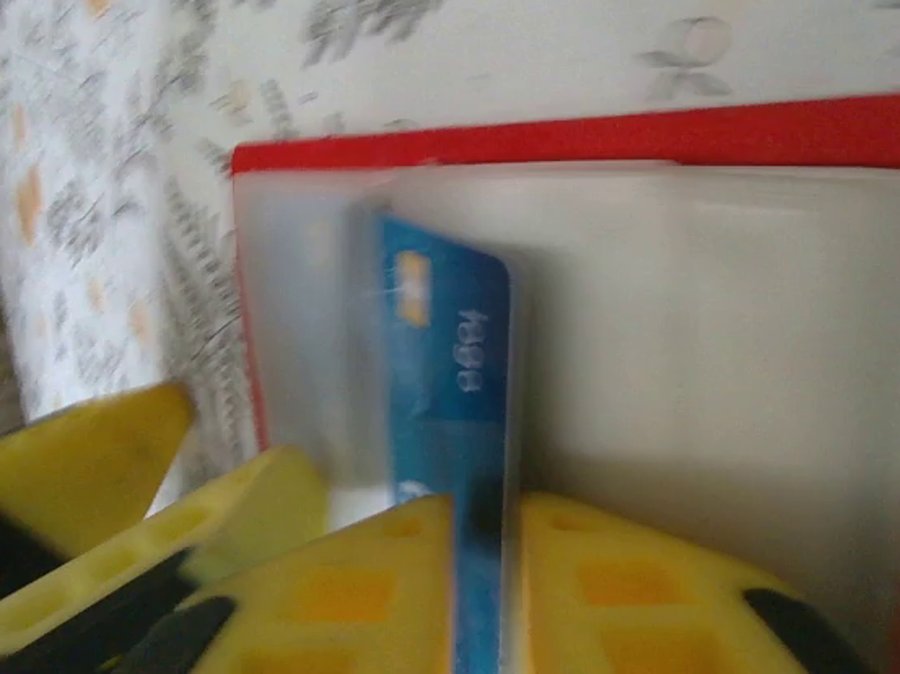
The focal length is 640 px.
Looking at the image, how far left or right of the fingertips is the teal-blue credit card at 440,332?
Should be 0.7 cm to the left.
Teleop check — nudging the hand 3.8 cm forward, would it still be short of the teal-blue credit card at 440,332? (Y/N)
N.
